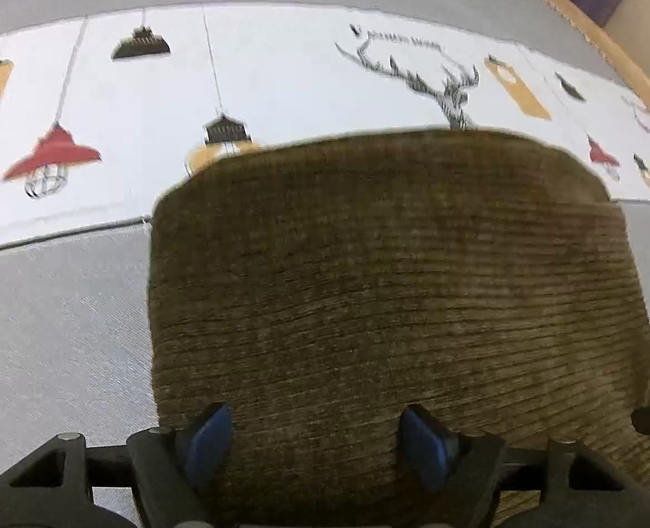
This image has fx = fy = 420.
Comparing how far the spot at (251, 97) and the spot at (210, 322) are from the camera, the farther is the spot at (251, 97).
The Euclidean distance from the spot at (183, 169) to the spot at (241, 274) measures 131 millimetres.
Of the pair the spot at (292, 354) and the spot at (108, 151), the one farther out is the spot at (108, 151).
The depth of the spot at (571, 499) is 59 millimetres.
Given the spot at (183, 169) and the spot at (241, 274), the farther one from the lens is the spot at (183, 169).
